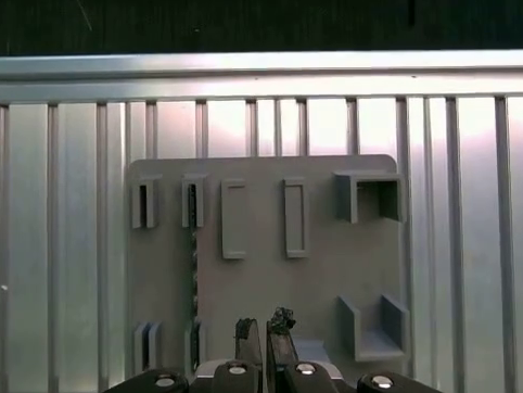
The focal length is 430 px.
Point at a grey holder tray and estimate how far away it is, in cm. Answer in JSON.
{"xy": [298, 235], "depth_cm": 32.2}
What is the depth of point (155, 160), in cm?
33.4
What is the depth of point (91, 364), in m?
0.33
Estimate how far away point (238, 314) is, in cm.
32.8
